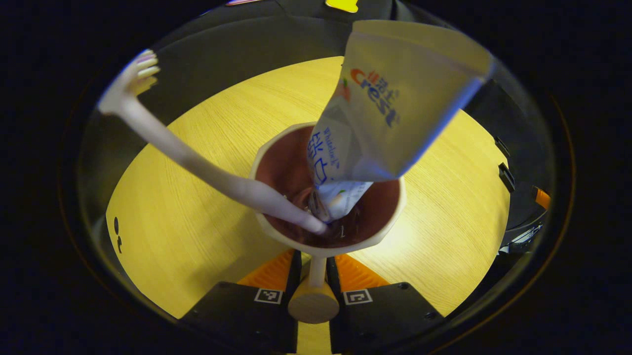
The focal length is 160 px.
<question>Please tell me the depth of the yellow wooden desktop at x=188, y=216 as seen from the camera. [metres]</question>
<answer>0.144 meters</answer>
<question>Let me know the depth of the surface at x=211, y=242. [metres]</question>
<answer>0.134 meters</answer>
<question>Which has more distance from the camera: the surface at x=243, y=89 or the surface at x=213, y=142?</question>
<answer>The surface at x=243, y=89</answer>
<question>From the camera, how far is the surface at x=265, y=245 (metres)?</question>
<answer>0.139 meters</answer>
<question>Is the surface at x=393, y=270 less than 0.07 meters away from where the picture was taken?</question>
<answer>No</answer>
